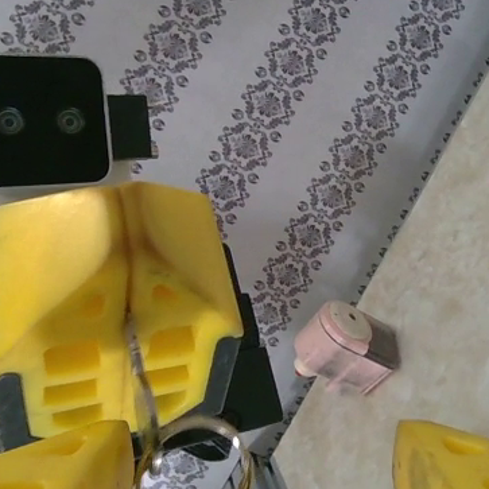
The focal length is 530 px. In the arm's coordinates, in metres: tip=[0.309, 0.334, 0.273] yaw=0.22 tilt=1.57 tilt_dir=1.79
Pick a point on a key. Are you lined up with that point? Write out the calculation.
Key: pixel (138, 376)
Where the gripper would land if it went straight down: right of the picture
Error right in the picture ≈ -0.011 m
Error up in the picture ≈ 0.017 m
Picture right, in the arm's axes = (cos(yaw), sin(yaw)) = (cos(0.22), sin(0.22)) = (0.976, 0.218)
Picture up, in the arm's axes = (-sin(yaw), cos(yaw)) = (-0.218, 0.976)
Move = error right × picture right + error up × picture up = -0.011 × (0.976, 0.218) + 0.017 × (-0.218, 0.976) = (-0.014, 0.014) m
Goal = tip + move = (0.309, 0.334) + (-0.014, 0.014) = (0.295, 0.348) m
Distance to move = √((-0.014)² + 0.014²) = 0.01980 m
Lined up (within 0.02 m)? 0.01980 < 0.02, so yes
